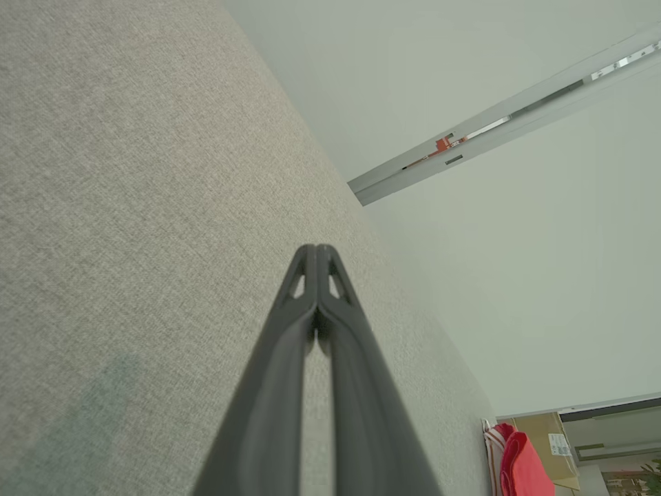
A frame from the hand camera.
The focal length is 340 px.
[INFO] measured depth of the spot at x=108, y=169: 15.9 cm
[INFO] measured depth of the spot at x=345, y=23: 59.3 cm
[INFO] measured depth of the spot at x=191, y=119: 22.0 cm
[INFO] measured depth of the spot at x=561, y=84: 60.4 cm
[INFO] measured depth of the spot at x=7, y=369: 10.8 cm
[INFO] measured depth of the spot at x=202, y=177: 21.1 cm
